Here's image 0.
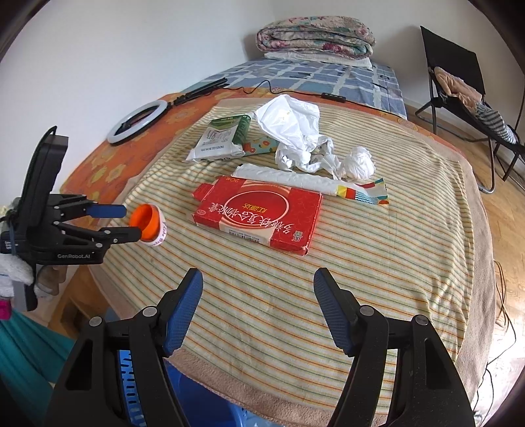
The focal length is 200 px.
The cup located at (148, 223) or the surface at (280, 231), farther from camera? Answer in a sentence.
The cup located at (148, 223), it's more distant.

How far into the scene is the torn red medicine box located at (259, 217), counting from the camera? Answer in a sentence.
The camera is 21.6 cm from the torn red medicine box located at (259, 217).

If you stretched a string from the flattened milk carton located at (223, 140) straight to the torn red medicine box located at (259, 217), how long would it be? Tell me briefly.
Looks like 14.7 cm.

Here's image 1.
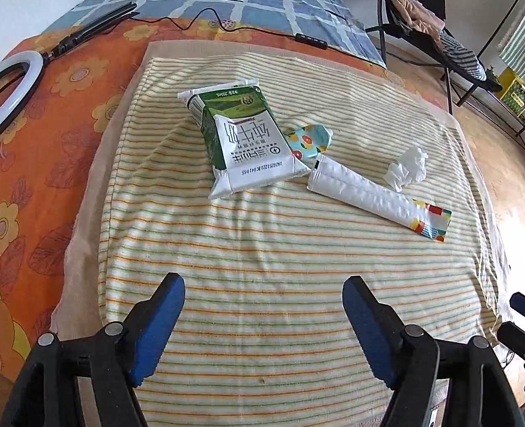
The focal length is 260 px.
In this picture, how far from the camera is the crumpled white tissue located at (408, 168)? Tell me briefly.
Approximately 26.7 cm.

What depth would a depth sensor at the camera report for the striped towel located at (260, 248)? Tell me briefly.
Maybe 21.9 cm.

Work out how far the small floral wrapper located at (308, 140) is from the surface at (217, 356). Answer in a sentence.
It's about 23.2 cm.

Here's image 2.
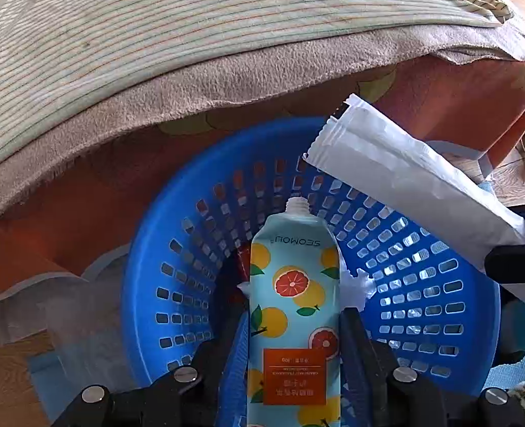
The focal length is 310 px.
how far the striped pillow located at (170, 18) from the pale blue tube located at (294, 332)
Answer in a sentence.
They're about 19.3 cm apart.

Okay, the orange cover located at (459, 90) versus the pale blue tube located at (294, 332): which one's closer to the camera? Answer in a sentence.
It's the pale blue tube.

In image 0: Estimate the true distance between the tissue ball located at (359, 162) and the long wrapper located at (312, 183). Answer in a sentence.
I get 7.0 cm.

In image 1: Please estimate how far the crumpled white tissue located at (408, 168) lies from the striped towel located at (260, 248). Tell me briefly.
Best guess: 20.0 cm.

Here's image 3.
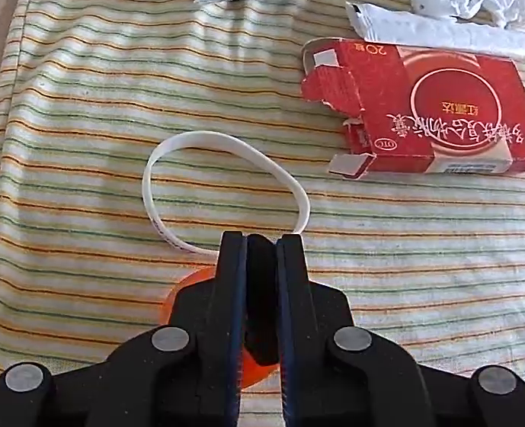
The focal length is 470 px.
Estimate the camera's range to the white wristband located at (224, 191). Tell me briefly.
21.0 cm from the camera.

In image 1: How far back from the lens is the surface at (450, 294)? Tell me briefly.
Close to 24.6 cm.

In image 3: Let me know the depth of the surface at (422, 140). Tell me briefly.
Maybe 22.0 cm.

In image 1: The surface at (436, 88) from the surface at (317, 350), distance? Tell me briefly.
Roughly 181.1 cm in a straight line.

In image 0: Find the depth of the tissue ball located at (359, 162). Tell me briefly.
Close to 22.4 cm.

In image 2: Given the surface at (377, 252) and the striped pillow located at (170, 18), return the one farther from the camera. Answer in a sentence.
That's the surface at (377, 252).

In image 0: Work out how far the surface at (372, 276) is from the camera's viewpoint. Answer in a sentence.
It's 17.9 cm away.

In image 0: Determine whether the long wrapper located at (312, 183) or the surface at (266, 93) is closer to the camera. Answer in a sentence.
The nearer one is the long wrapper located at (312, 183).

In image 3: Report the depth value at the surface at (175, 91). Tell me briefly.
Roughly 22.0 cm.

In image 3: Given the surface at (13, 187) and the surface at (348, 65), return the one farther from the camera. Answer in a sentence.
The more distant is the surface at (348, 65).

